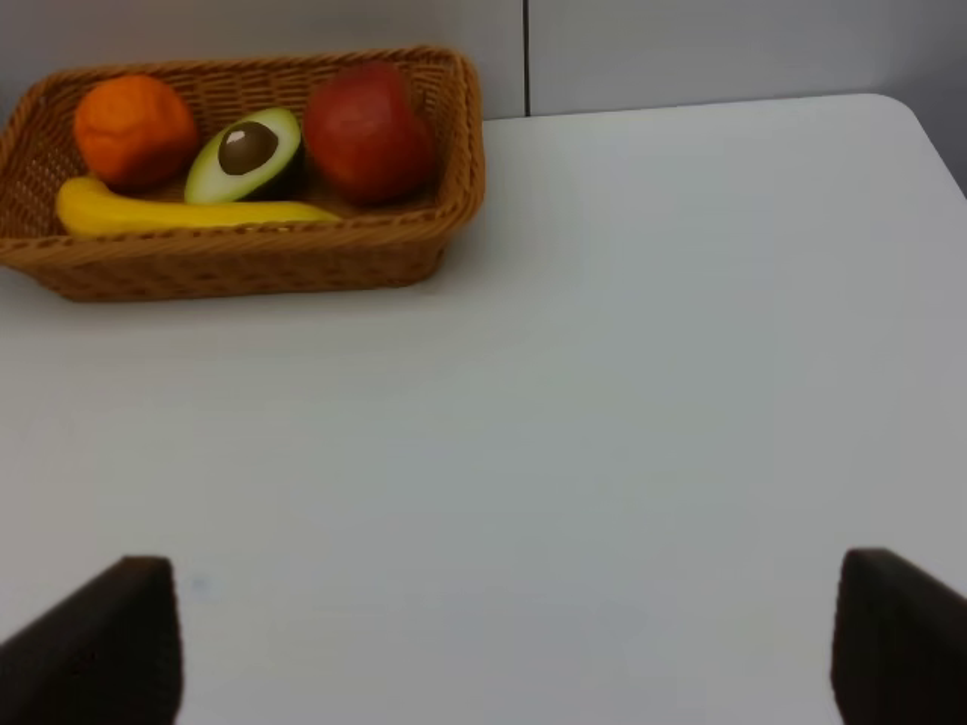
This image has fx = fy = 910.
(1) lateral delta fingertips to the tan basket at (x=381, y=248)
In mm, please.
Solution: left 57
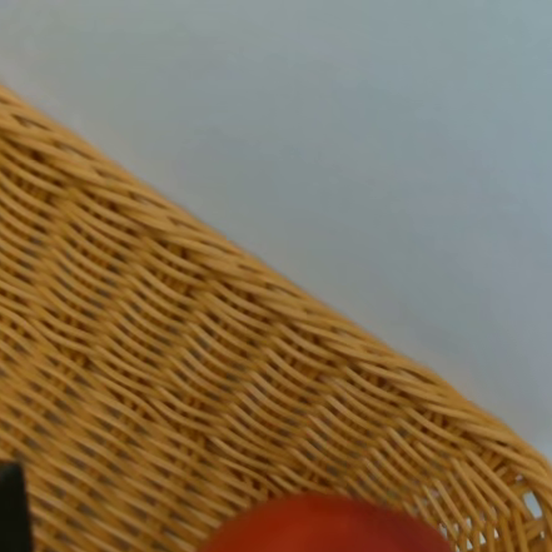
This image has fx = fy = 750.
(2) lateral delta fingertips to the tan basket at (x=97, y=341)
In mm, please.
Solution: left 71
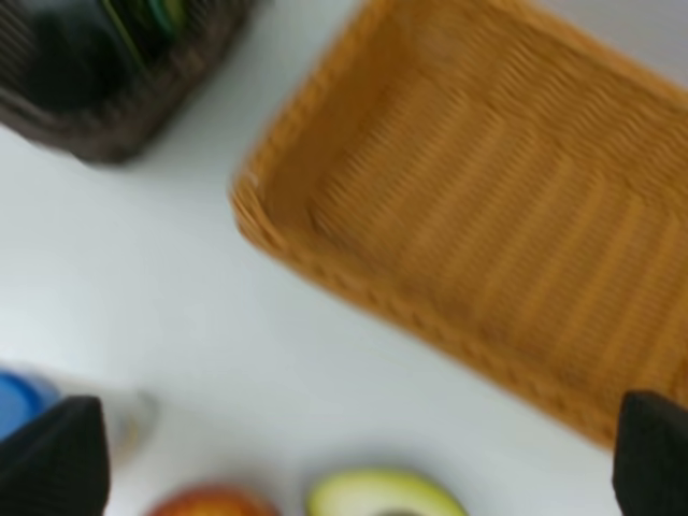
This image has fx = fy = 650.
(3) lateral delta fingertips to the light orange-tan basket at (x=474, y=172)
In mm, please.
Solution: right 76
